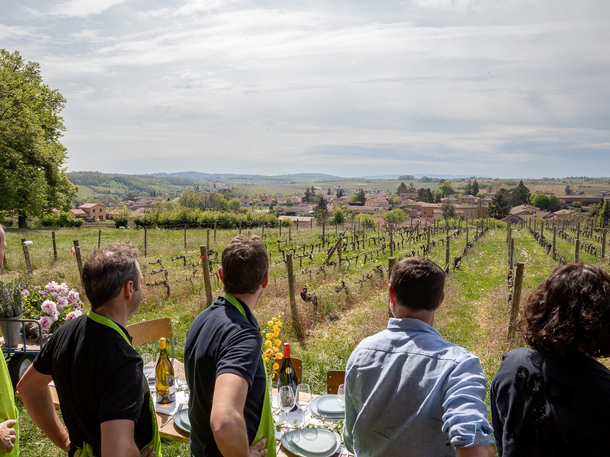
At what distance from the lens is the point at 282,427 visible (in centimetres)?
235

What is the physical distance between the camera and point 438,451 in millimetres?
1517

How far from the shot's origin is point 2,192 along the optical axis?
21554 millimetres

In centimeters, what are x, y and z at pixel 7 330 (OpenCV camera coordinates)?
(-334, 115, 423)

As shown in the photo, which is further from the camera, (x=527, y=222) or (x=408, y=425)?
(x=527, y=222)

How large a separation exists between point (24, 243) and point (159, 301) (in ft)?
9.95

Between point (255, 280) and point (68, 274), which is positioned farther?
point (68, 274)

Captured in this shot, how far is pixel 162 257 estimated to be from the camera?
16.3m

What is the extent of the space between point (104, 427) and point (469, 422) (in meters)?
1.32

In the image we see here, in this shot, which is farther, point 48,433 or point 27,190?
point 27,190

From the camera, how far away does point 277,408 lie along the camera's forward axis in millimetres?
2459

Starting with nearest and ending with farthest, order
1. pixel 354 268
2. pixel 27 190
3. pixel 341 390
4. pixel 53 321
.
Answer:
pixel 341 390 < pixel 53 321 < pixel 354 268 < pixel 27 190

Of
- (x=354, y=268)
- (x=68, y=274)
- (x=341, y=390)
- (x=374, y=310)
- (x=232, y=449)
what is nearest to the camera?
(x=232, y=449)

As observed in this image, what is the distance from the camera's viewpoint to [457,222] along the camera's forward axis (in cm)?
4288

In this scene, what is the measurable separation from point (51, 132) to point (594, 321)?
3279 centimetres

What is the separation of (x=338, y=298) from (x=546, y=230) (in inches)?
1364

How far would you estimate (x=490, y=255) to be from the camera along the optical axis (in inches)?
723

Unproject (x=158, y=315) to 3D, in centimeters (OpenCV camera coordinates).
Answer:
(-309, 183, 805)

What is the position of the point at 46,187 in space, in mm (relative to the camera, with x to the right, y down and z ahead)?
(-16630, -2631, 24310)

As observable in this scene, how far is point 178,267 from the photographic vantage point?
1340cm

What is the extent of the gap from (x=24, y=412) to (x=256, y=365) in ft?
13.4

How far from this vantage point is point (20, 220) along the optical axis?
29.1 metres

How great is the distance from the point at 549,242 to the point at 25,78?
3519cm
